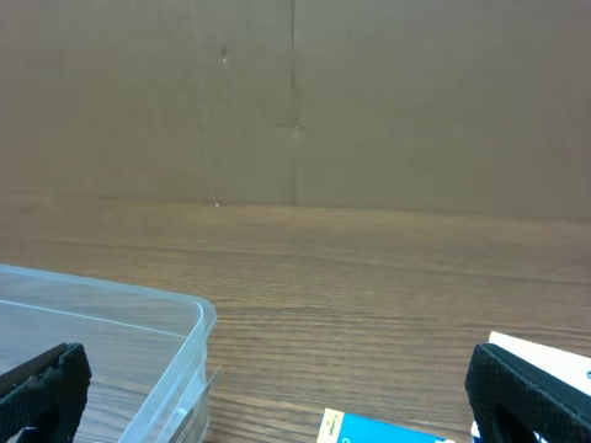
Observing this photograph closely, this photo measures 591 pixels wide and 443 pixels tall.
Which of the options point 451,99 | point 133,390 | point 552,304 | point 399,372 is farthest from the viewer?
point 451,99

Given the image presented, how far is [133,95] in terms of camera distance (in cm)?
60.8

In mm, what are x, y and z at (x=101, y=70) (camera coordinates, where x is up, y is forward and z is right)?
(233, 597, -300)

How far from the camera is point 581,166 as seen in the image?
0.566m

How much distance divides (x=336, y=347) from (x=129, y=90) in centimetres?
49.7

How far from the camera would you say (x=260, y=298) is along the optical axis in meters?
0.429

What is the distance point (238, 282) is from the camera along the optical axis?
45.6cm

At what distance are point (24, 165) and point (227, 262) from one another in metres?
0.477

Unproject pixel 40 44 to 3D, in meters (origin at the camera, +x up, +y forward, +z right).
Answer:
(0.275, 0.592, -0.397)

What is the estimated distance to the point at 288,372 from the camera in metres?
0.337

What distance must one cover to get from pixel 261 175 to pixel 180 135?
144mm

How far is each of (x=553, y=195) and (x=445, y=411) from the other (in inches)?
16.72

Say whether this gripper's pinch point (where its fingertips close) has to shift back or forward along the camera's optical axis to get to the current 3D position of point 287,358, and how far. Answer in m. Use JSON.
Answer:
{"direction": "forward", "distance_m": 0.255}

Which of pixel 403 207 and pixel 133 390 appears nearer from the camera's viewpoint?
pixel 133 390

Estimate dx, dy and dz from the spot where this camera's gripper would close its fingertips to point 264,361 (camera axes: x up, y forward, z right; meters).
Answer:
(-0.087, 0.252, -0.022)

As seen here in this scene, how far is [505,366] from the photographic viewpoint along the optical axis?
82mm

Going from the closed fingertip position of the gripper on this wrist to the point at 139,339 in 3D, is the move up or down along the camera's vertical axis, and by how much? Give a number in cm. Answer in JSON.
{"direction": "down", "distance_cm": 5.3}

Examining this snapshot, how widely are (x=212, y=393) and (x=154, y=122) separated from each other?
45.4 cm

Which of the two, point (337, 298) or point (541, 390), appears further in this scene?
point (337, 298)

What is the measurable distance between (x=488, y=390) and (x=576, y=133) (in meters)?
0.588

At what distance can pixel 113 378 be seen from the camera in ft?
1.056

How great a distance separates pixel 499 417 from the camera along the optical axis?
8.5 centimetres

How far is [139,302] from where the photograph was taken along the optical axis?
275 mm

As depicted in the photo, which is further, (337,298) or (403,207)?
(403,207)

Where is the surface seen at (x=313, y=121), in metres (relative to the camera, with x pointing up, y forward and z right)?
(0.148, 0.590, 0.026)

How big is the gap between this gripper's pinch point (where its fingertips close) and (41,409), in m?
0.048

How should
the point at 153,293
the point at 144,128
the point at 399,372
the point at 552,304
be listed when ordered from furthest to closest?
the point at 144,128 > the point at 552,304 > the point at 399,372 > the point at 153,293
